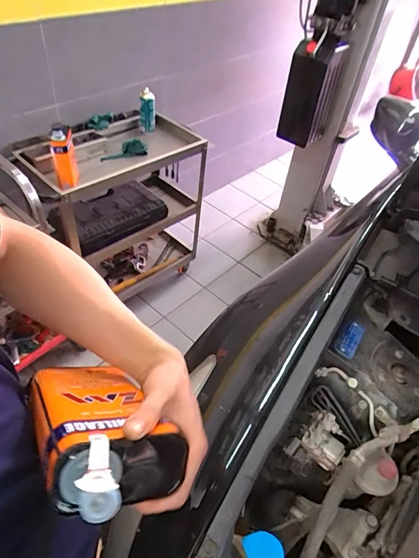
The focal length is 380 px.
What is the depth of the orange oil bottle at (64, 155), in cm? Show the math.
Endpoints: (58, 127), (69, 188)
Actual size: about 21.1 cm
Apparent size = sqrt((69 - 58)^2 + (188 - 127)^2) = 62 px
Depth = focal length * actual size / apparent size = 380 * 21.1 / 62 = 129.3 cm
